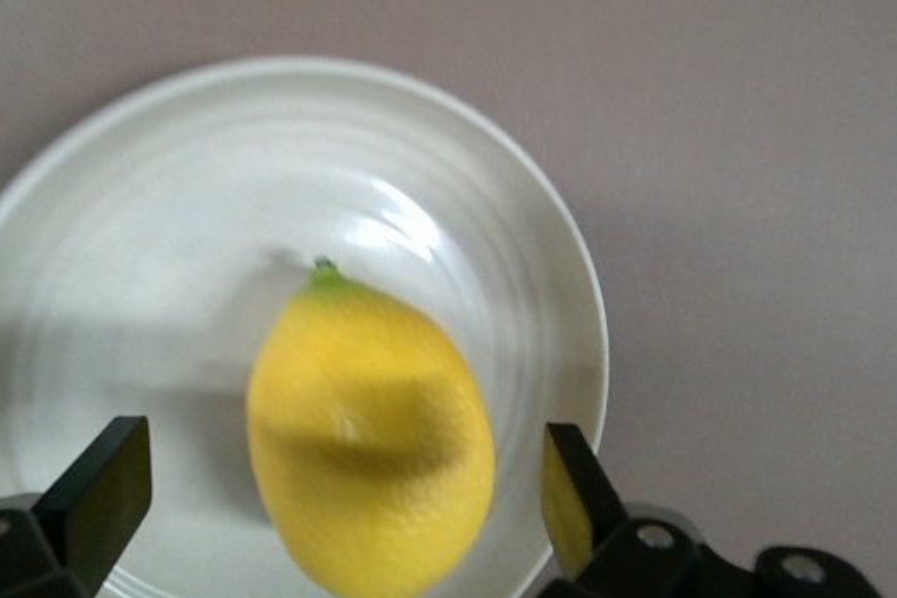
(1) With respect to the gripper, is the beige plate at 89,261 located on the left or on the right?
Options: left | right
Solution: left
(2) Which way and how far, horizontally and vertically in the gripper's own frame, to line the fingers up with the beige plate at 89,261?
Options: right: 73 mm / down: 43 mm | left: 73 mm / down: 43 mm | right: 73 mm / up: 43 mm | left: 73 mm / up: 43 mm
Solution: left: 73 mm / up: 43 mm
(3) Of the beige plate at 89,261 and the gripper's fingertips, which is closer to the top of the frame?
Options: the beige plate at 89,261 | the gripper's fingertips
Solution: the beige plate at 89,261
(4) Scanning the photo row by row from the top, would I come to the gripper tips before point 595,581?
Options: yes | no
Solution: yes
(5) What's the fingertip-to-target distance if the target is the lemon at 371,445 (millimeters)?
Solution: 10 mm
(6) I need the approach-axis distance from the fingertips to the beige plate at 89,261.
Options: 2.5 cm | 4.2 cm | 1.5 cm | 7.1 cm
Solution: 2.5 cm
